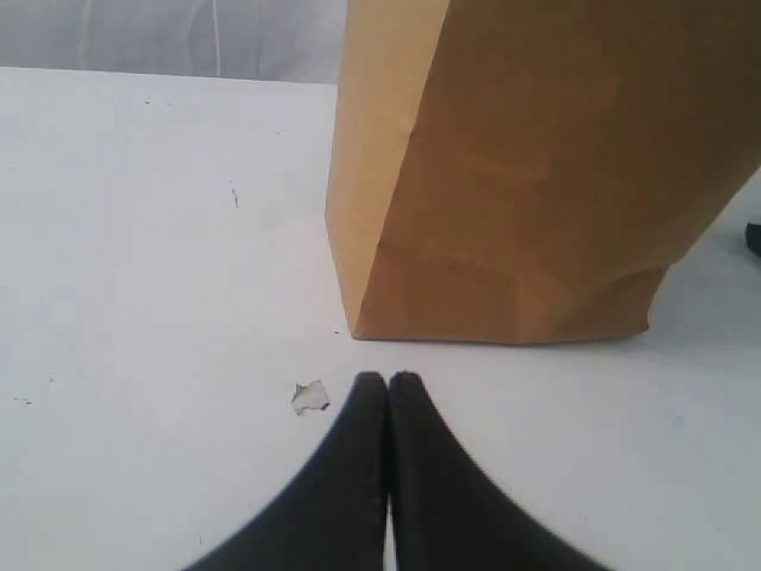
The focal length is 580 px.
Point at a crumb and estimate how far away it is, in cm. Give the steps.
Location: (310, 396)
Endpoints: (291, 401), (326, 393)
Apparent size = √((326 − 291)² + (401 − 393)²) = 36 px
Physical size ≈ 1.9 cm
Depth = focal length × physical size ÷ apparent size = 580 × 1.9 ÷ 36 = 30.6 cm
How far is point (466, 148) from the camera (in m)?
0.26
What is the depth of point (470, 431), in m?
0.31
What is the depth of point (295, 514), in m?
0.07
